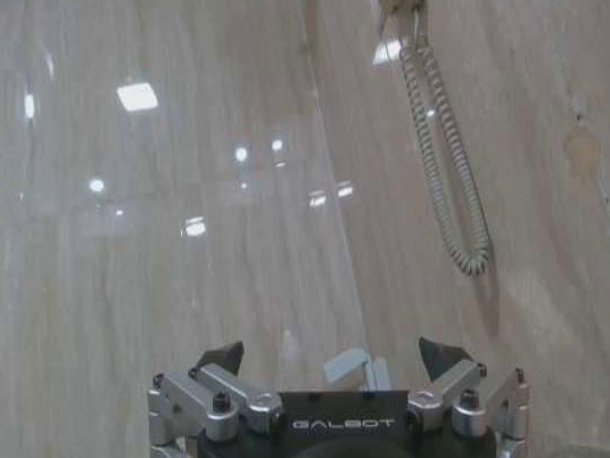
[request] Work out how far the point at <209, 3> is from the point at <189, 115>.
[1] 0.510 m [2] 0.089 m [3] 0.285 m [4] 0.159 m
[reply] 3
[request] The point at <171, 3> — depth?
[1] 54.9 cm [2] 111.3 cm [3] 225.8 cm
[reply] 2
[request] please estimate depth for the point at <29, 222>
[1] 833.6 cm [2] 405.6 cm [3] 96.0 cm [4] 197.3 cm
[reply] 3
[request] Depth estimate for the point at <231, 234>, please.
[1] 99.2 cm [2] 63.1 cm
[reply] 1
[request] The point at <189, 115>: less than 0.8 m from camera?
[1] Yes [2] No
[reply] 2
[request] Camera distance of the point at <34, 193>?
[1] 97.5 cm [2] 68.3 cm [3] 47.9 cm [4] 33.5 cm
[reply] 1
